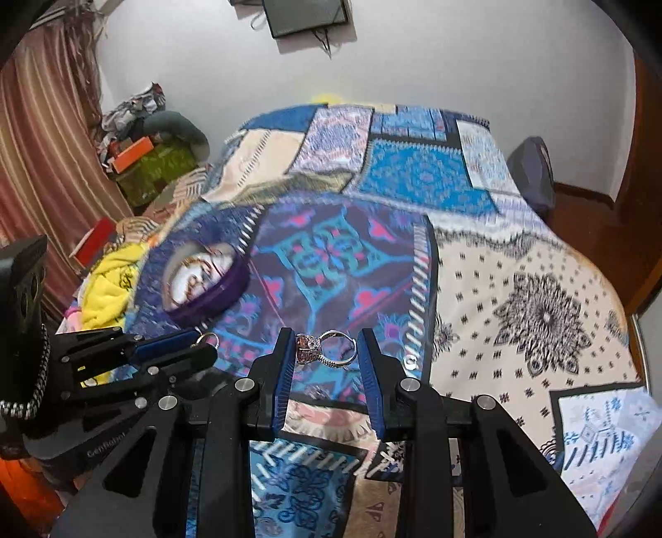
Could you estimate how far point (311, 93) is from the camera, in millimetres? 1157 mm
Check the photo: how much farther is the patterned patchwork bedspread at (517, 311) than point (401, 394), in millimetres? 83 mm
Which lies at the greater depth: point (106, 295) or point (118, 232)? point (118, 232)
What's the camera depth reading for point (322, 306), in millimetres? 227 mm
What is the distance between the camera and point (374, 349), in millimetres? 100 mm
Point (431, 393) is how far from the camera, in millimetres? 71 mm
